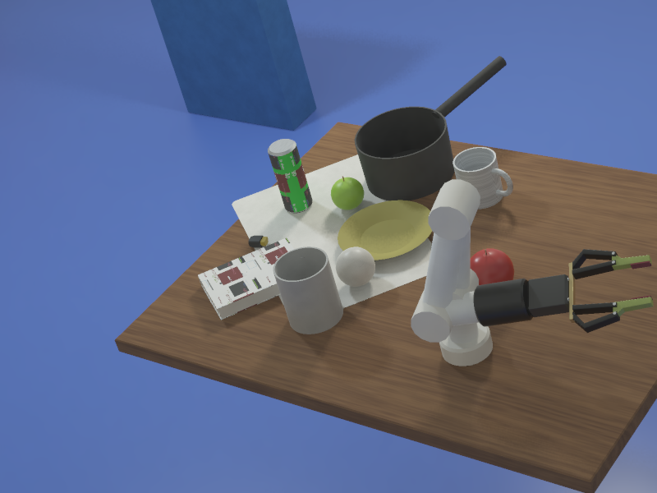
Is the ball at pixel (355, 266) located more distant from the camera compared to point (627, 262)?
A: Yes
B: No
A
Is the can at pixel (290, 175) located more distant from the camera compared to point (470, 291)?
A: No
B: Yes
B
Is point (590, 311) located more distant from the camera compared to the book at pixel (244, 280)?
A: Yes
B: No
B
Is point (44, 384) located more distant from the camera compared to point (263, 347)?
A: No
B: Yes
B
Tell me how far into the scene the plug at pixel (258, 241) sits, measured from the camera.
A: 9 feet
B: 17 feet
A
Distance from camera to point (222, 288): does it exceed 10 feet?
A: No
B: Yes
A
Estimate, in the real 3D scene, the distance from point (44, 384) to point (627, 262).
6 feet.
